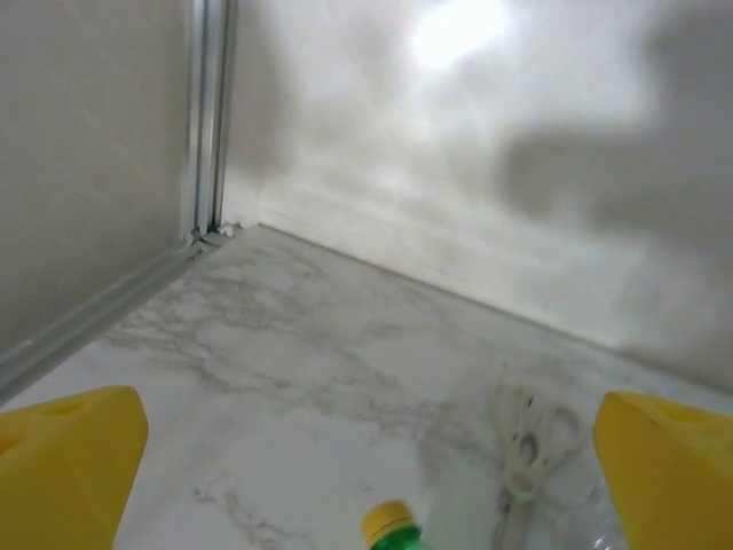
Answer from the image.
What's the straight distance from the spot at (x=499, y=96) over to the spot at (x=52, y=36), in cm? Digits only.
36.8
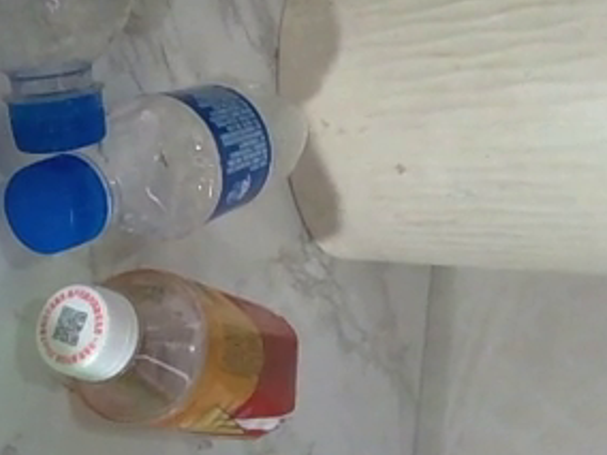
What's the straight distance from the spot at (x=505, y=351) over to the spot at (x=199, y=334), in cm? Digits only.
64.4
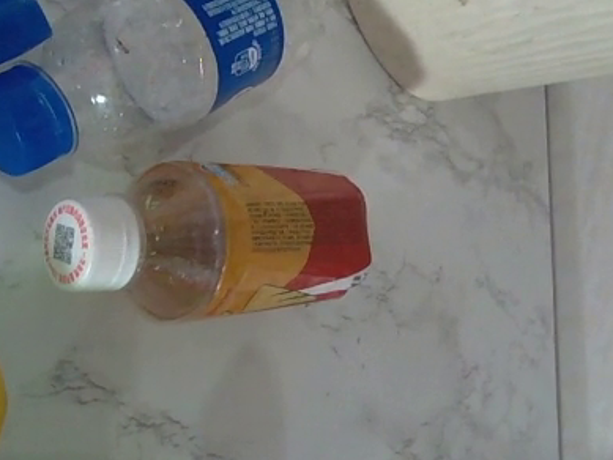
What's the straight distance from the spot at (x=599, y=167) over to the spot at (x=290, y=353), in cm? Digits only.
55.0
